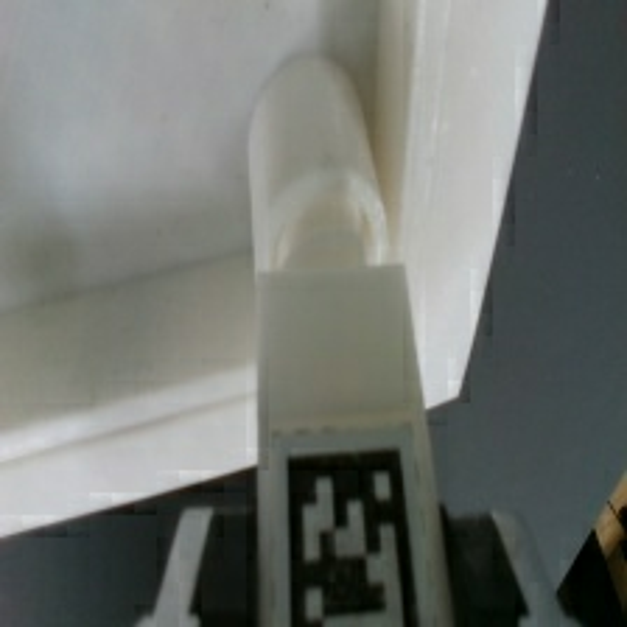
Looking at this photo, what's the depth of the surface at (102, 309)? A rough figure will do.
Looking through the camera, the surface at (102, 309) is about 13cm away.

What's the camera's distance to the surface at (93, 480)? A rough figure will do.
The distance from the camera to the surface at (93, 480) is 13cm.

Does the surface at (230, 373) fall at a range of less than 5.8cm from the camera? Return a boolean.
false

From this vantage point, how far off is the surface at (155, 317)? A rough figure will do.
The camera is separated from the surface at (155, 317) by 13cm.

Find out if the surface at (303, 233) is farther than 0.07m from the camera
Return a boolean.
true

